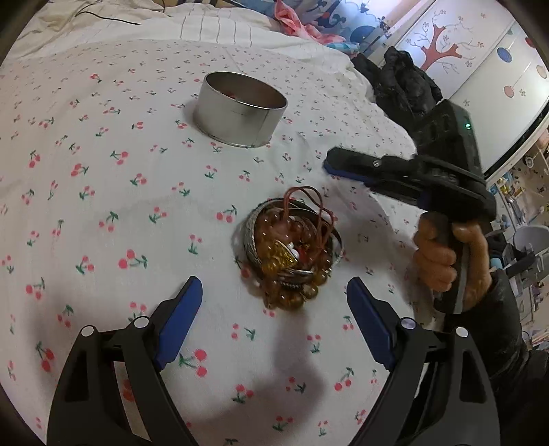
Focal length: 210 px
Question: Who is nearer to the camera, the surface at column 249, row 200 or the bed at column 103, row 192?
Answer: bed at column 103, row 192

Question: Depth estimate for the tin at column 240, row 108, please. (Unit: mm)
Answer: 170

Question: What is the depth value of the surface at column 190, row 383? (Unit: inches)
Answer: 3.3

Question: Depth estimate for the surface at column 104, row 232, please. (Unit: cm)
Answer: 10.2

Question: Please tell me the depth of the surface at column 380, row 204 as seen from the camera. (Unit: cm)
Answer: 26.9

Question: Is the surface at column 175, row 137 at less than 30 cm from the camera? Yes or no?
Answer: Yes

